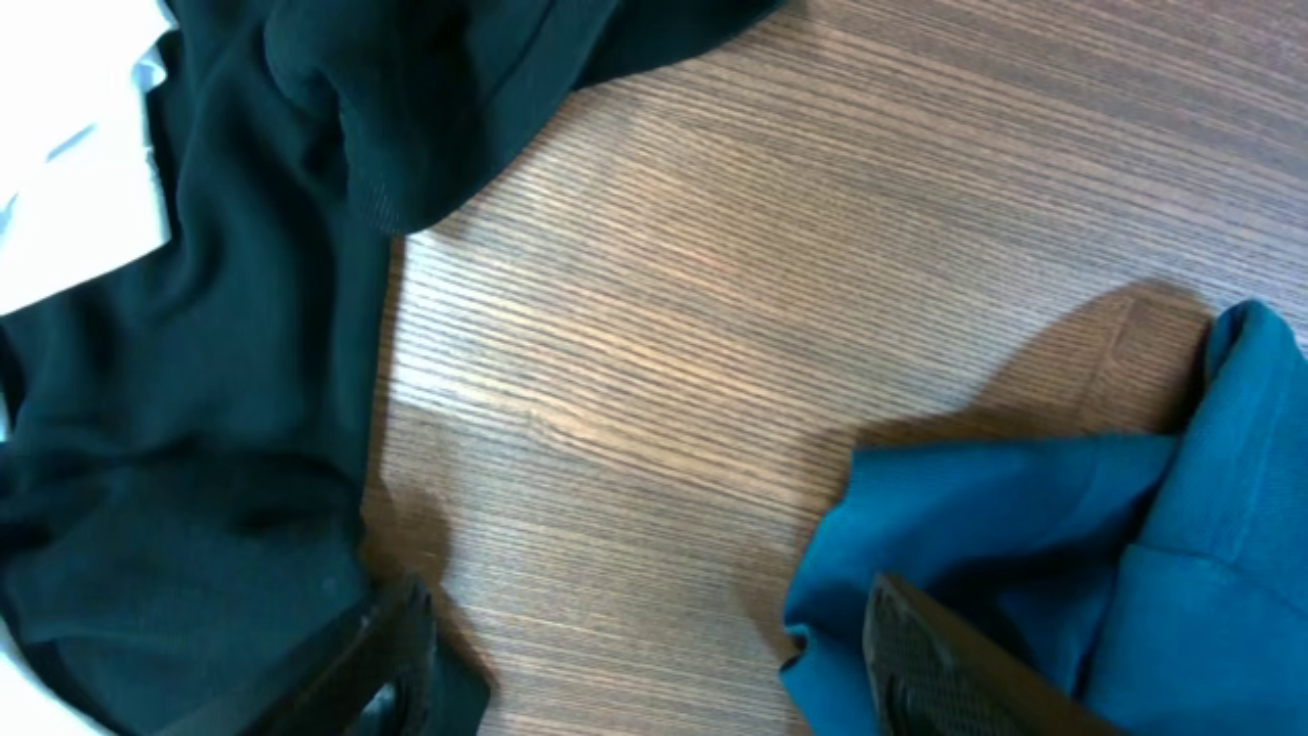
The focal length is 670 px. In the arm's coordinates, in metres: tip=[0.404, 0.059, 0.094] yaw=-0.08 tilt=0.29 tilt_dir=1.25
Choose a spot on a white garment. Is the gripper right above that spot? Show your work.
White garment: at (84, 213)
Spot straight below the gripper: (627, 422)
Error right in the image ≈ -0.137 m
Error up in the image ≈ 0.057 m
Image right, in the arm's axes = (cos(yaw), sin(yaw)) = (cos(-0.08), sin(-0.08)) = (0.997, -0.080)
Image up, in the arm's axes = (-sin(yaw), cos(yaw)) = (0.080, 0.997)
Move = error right × image right + error up × image up = -0.137 × (0.997, -0.080) + 0.057 × (0.080, 0.997) = (-0.132, 0.068) m
New position = tip + move = (0.404, 0.059) + (-0.132, 0.068) = (0.272, 0.127) m
Length of the move = √((-0.132)² + 0.068²) = 0.148 m
Lined up (within 0.02 m)? 0.148 ≥ 0.02, so no
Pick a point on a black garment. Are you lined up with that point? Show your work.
Black garment: at (348, 109)
Spot straight below the gripper: (627, 422)
Error right in the image ≈ -0.060 m
Error up in the image ≈ 0.078 m
Image right, in the arm's axes = (cos(yaw), sin(yaw)) = (cos(-0.08), sin(-0.08)) = (0.997, -0.080)
Image up, in the arm's axes = (-sin(yaw), cos(yaw)) = (0.080, 0.997)
Move = error right × image right + error up × image up = -0.060 × (0.997, -0.080) + 0.078 × (0.080, 0.997) = (-0.054, 0.083) m
New position = tip + move = (0.404, 0.059) + (-0.054, 0.083) = (0.350, 0.142) m
Length of the move = √((-0.054)² + 0.083²) = 0.099 m
Lined up (within 0.02 m)? 0.099 ≥ 0.02, so no
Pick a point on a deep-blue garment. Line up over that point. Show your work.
Deep-blue garment: at (1110, 548)
Spot straight below the gripper: (627, 422)
Error right in the image ≈ 0.146 m
Error up in the image ≈ -0.037 m
Image right, in the arm's axes = (cos(yaw), sin(yaw)) = (cos(-0.08), sin(-0.08)) = (0.997, -0.080)
Image up, in the arm's axes = (-sin(yaw), cos(yaw)) = (0.080, 0.997)
Move = error right × image right + error up × image up = 0.146 × (0.997, -0.080) + (-0.037) × (0.080, 0.997) = (0.143, -0.049) m
New position = tip + move = (0.404, 0.059) + (0.143, -0.049) = (0.547, 0.010) m
Length of the move = √(0.143² + (-0.049)²) = 0.151 m
Already lined up (within 0.02 m)? 0.151 ≥ 0.02, so no
